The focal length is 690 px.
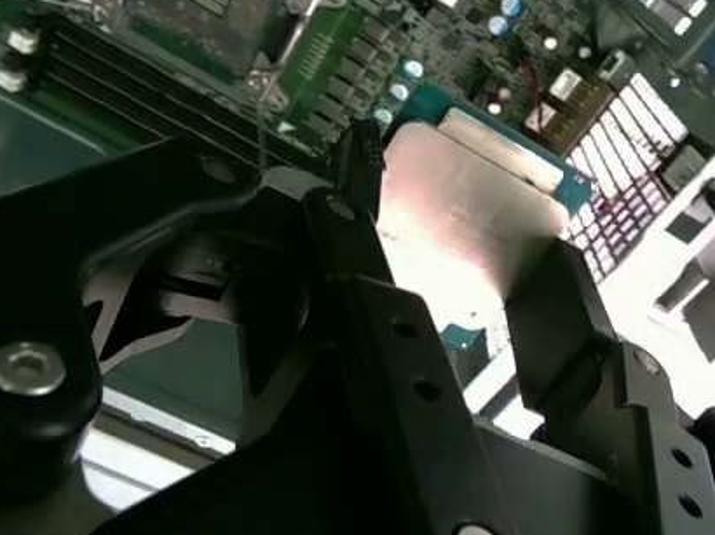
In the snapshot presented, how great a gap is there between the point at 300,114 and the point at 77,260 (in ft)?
0.851

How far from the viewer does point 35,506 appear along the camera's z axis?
0.214 feet

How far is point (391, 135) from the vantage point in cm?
14.0

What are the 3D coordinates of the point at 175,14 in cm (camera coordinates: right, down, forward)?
(-8.0, -11.1, 30.7)

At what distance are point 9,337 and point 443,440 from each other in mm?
44

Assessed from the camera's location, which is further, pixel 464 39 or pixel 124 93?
pixel 124 93

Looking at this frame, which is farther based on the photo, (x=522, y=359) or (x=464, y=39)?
(x=464, y=39)

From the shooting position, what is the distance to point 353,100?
0.322 m

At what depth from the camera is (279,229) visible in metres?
0.110

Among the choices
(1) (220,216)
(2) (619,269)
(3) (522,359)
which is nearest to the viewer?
(1) (220,216)

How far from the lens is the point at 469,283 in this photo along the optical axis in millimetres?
156

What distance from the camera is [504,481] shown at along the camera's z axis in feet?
0.263

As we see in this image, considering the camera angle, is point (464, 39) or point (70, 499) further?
point (464, 39)

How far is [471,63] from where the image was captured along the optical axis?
0.309 m

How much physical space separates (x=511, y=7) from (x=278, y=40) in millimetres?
103

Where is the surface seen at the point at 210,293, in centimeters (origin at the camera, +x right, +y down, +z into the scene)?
(-2.2, 0.4, 10.7)

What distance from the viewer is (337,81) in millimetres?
315

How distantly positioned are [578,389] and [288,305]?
5.4 cm

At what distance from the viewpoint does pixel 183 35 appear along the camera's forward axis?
1.024ft

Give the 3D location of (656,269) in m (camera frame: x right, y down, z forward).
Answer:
(0.083, 0.000, 0.186)

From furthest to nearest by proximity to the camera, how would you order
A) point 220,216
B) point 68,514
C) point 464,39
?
point 464,39, point 220,216, point 68,514

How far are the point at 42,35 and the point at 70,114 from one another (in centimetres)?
3.9

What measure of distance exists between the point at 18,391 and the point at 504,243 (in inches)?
4.25
